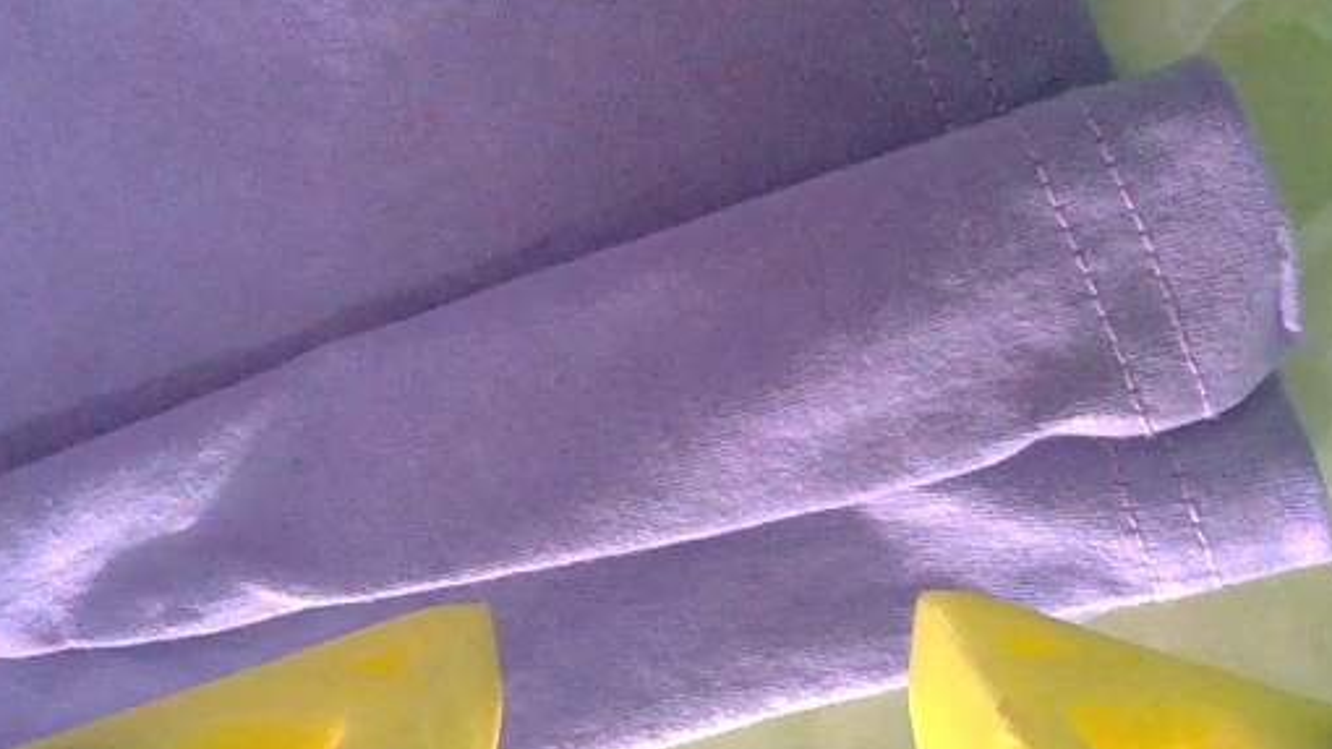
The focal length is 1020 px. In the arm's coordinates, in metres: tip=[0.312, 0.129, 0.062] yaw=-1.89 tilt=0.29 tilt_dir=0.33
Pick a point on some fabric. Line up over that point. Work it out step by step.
Fabric: pixel (421, 58)
Going straight down, the gripper lands at: (755, 474)
Gap right in the picture ≈ -0.047 m
Gap up in the picture ≈ 0.053 m
Picture right, in the arm's axes = (cos(yaw), sin(yaw)) = (cos(-1.89), sin(-1.89)) = (-0.314, -0.949)
Picture up, in the arm's axes = (-sin(yaw), cos(yaw)) = (0.949, -0.314)
Move = gap right * picture right + gap up * picture up = -0.047 * (-0.314, -0.949) + 0.053 * (0.949, -0.314) = (0.065, 0.028) m
New position = tip + move = (0.312, 0.129) + (0.065, 0.028) = (0.377, 0.157) m
Length of the move = sqrt(0.065^2 + 0.028^2) = 0.071 m
Lined up to begin with (within 0.02 m)? 0.071 >= 0.02, so no
